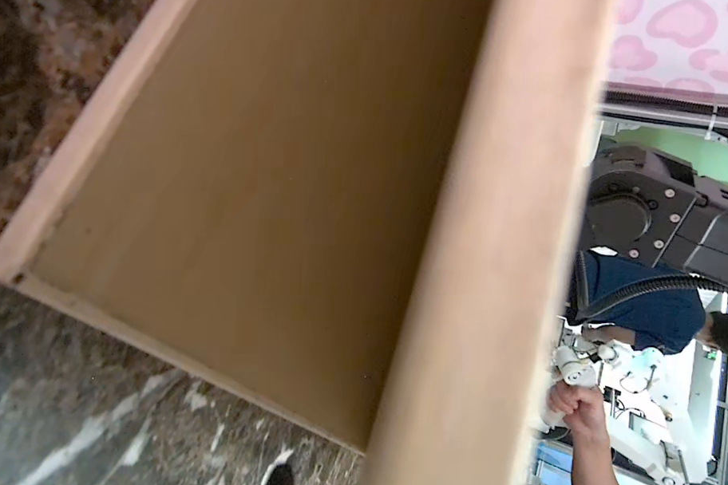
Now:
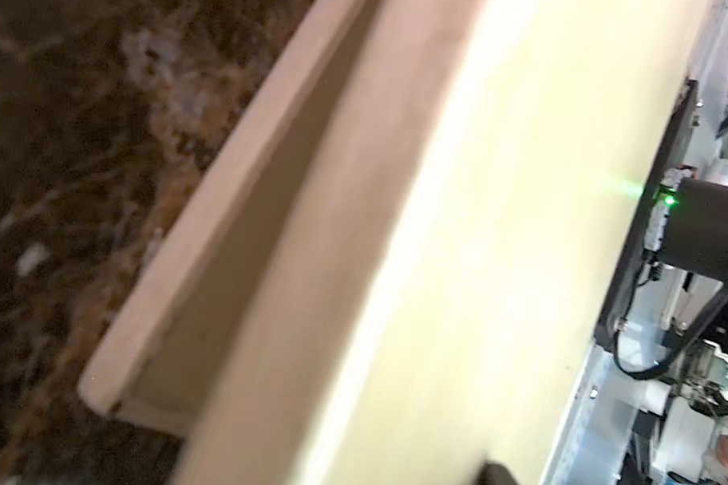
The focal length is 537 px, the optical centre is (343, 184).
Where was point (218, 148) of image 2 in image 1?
[95, 86]
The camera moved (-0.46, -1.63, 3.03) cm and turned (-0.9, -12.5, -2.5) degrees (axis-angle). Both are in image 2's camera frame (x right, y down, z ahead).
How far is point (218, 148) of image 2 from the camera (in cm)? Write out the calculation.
Match in image 1: (95, 86)
Lens distortion: small
With the camera's turn undone = (95, 86) rotated by (0.9, 12.5, 2.5) degrees = (230, 77)
Disparity in y = 77 - 148 = -71 px
Pixels from centre = 77 - 184 = -107 px
Depth = (focal length × move down - pixels from centre × move ahead) / disparity = (537 × (-1.63) - (-107) × 3.03) / (-71) = (-875.31 - (-324.21)) / (-71) = -551.1 / (-71) = 7.8 cm
